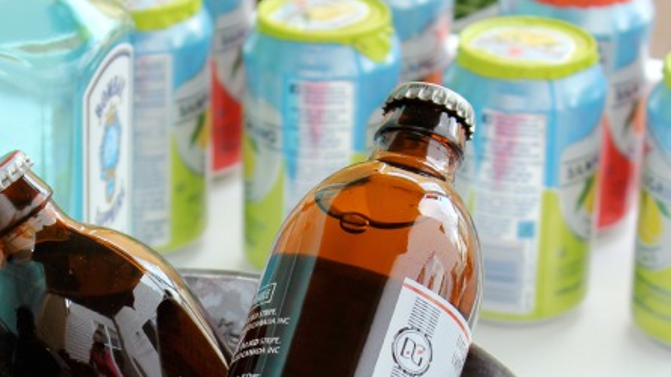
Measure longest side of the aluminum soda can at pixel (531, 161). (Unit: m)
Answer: 0.134 m or so.
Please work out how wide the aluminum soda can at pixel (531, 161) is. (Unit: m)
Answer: Approximately 0.059 m.
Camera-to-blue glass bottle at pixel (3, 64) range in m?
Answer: The camera is 1.078 m from the blue glass bottle at pixel (3, 64).
